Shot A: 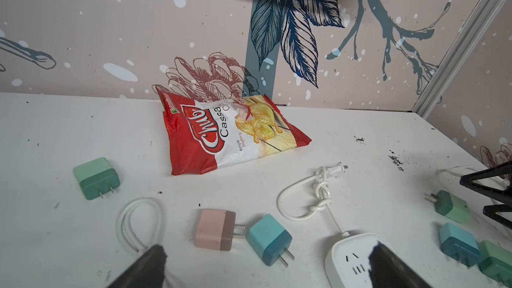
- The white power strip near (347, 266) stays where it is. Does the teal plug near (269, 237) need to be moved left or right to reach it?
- Right.
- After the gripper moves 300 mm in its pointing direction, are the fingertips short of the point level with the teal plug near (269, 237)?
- Nope.
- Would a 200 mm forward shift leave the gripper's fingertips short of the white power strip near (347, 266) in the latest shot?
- Nope.
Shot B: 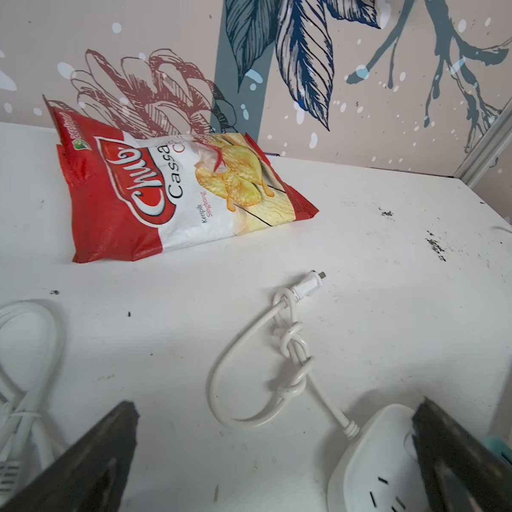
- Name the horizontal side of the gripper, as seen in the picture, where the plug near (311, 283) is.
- Right.
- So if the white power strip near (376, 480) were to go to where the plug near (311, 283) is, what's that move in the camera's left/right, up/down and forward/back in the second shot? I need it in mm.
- 29 mm left, then 109 mm up, then 108 mm forward.
